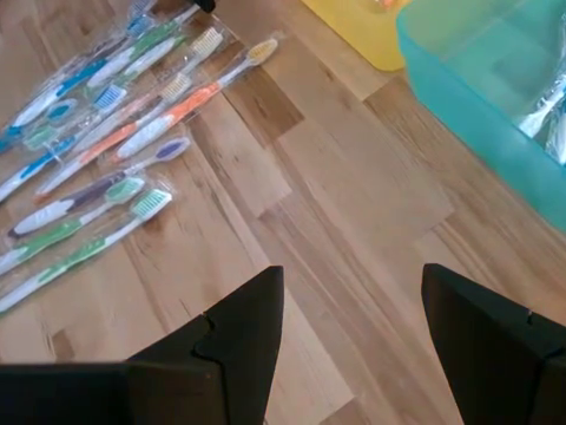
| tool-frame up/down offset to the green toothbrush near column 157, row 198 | Down by 42mm |
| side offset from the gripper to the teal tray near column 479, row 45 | Right by 114mm |
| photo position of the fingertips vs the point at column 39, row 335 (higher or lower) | Higher |
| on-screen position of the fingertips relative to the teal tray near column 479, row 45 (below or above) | Below |
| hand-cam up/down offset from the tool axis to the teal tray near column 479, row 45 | Up by 73mm |
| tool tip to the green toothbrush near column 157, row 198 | 245mm |
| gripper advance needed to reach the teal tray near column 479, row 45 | 239mm |
